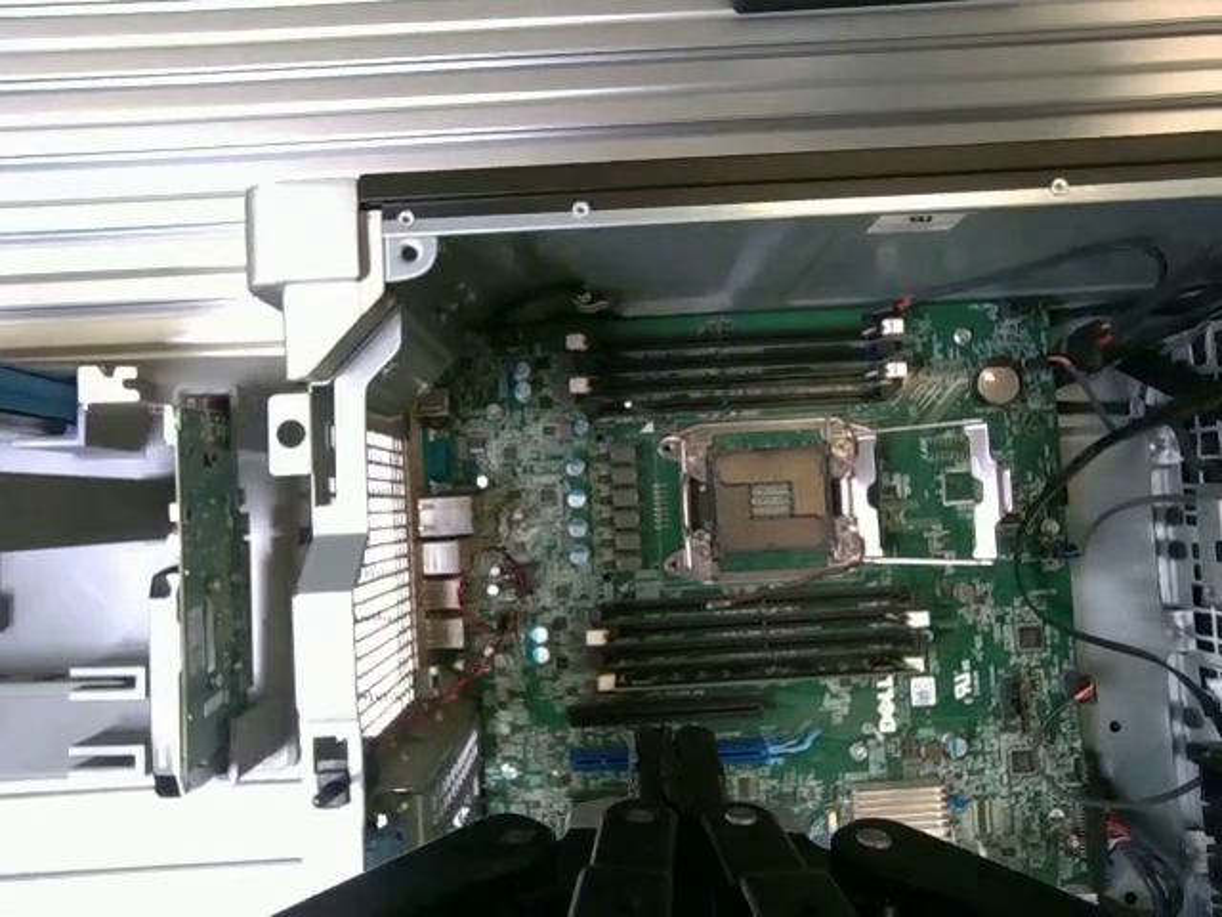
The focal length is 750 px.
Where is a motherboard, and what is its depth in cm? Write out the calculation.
Position in the image: (728, 524)
Edges: (428, 610), (1016, 596)
Span in the image = sqrt((1016 - 428)^2 + (610 - 596)^2) = 588 px
True span: about 27.7 cm
Depth = focal length * true span / span in the image = 750 * 27.7 / 588 = 35.3 cm
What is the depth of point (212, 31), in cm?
39.1
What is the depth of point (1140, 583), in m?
0.37
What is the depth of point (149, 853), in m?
0.37
